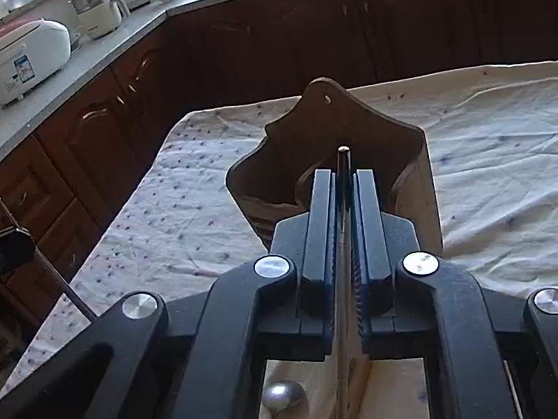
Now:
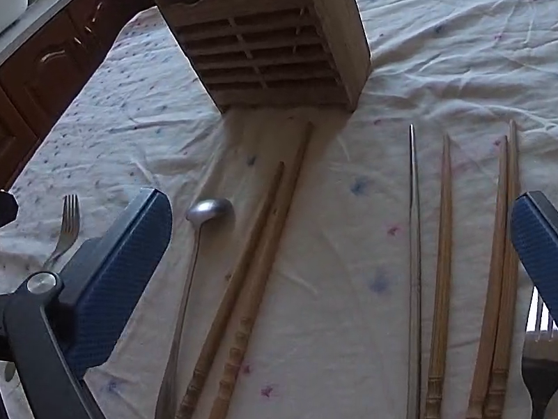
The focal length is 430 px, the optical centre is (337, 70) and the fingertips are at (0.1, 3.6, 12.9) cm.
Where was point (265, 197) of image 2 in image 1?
[337, 392]
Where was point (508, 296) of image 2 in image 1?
out of view
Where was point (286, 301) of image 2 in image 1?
out of view
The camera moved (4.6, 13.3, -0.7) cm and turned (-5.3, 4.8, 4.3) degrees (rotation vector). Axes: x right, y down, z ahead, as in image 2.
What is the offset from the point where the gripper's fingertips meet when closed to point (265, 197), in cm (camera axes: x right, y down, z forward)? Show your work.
In image 1: (337, 392)
Lens distortion: too large to triangulate
Estimated depth ≈ 28.8 cm
Right of the camera ≈ -5.1 cm
Down from the camera ≈ 8.9 cm
From the fingertips = (right, down, depth) − fingertips = (-5.1, 8.9, 28.8) − (0.1, 3.6, 12.9) = (-5.2, 5.3, 15.9) cm
If I closed now, would that point be between the fingertips? no
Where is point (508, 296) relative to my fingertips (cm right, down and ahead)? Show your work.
In image 1: out of view, so can't triangulate
Estimated depth ≈ 17.9 cm
Right of the camera ≈ 8.4 cm
Down from the camera ≈ 11.1 cm
From the fingertips = (right, down, depth) − fingertips = (8.4, 11.1, 17.9) − (0.1, 3.6, 12.9) = (8.3, 7.5, 5.0) cm
If I closed now, would that point be between the fingertips? no
